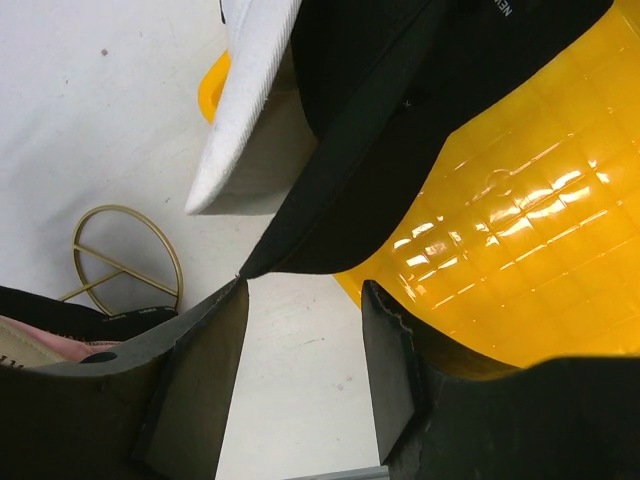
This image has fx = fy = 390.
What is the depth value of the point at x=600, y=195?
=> About 26.7 centimeters.
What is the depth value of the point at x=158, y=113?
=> About 35.2 centimeters.
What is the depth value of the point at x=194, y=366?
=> About 8.8 centimeters.
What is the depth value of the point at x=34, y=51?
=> About 37.2 centimeters.
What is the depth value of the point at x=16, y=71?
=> About 38.6 centimeters.
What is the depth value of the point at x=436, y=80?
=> About 27.0 centimeters.
